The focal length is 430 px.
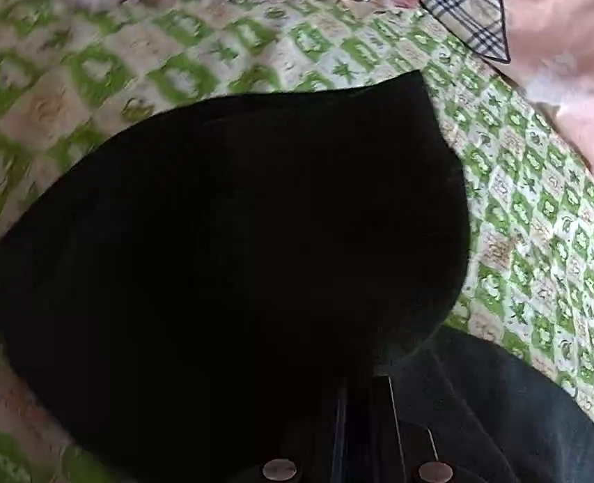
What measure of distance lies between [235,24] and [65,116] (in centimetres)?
17.6

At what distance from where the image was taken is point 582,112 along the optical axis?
1.586 feet

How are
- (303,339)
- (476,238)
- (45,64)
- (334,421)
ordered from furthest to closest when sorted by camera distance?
(476,238) → (45,64) → (303,339) → (334,421)

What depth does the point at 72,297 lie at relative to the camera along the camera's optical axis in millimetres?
129

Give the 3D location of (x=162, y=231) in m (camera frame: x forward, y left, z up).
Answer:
(0.140, 0.045, 0.004)

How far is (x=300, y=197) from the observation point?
12.9 centimetres

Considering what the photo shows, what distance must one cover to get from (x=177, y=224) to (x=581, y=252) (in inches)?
20.50

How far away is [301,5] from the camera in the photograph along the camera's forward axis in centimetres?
37.7

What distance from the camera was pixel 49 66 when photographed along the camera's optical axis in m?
0.199

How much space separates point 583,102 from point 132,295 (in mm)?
597

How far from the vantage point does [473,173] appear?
15.50 inches

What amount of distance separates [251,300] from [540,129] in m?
0.546

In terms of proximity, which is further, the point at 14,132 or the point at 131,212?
the point at 14,132

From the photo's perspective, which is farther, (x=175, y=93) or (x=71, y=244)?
(x=175, y=93)

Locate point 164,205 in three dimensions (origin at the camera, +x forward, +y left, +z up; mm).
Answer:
(144, 46, 13)

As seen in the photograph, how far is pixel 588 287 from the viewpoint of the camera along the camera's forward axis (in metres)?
0.454

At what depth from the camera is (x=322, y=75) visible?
0.337 meters

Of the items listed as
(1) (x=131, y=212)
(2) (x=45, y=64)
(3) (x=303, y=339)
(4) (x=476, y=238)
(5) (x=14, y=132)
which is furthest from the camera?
(4) (x=476, y=238)

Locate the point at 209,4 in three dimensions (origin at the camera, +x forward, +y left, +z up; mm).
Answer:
(314, 78, 196)

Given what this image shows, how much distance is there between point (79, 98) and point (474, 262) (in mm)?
311

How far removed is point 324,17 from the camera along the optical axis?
1.266 feet

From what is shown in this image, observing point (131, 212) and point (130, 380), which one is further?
point (131, 212)
